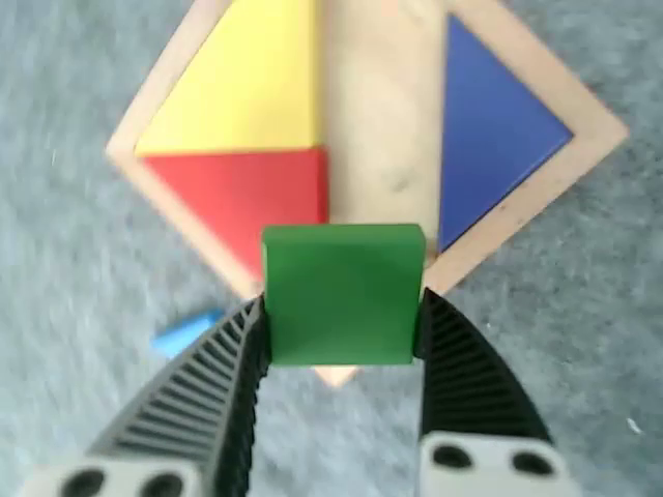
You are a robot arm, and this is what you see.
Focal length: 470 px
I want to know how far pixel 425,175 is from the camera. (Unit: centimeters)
Estimated at 14.9 centimeters.
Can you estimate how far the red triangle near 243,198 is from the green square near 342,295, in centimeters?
6.5 centimeters or so.
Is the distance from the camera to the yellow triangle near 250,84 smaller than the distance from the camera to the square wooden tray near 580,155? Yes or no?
no
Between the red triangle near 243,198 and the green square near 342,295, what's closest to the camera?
the green square
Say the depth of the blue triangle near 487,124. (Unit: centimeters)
The depth is 13.3 centimeters.
